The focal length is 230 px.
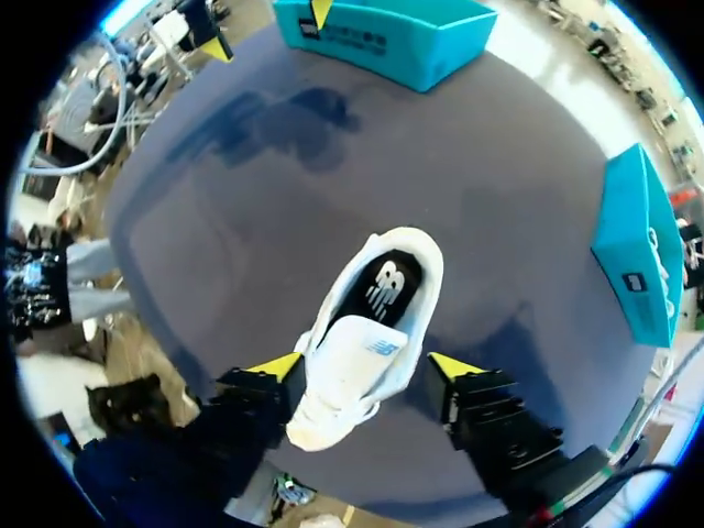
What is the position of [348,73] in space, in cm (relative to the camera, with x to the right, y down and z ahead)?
(-3.5, -35.6, 30.4)

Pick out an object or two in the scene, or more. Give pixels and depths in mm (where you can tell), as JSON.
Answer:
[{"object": "blue box", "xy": [385, 39]}, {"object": "black insole", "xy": [385, 288], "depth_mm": 233}, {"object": "dark table", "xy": [241, 220], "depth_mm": 288}, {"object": "white shoe", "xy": [369, 340], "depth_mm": 176}]

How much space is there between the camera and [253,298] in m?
0.280

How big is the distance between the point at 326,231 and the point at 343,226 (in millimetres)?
23

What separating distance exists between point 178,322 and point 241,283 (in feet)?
0.512

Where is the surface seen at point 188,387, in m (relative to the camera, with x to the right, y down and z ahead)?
(-0.311, 0.204, 0.274)

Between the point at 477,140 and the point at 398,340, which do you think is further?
the point at 477,140

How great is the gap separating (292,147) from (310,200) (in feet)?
0.317

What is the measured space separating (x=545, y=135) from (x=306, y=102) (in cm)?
44.5

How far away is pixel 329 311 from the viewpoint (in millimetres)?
181

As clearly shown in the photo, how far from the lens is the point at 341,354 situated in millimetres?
176

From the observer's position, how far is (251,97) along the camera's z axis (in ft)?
1.005

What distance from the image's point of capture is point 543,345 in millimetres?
266

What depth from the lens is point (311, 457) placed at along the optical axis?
26.5 centimetres

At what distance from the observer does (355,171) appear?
0.288m

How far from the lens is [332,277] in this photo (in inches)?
11.01

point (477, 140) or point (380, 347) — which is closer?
point (380, 347)
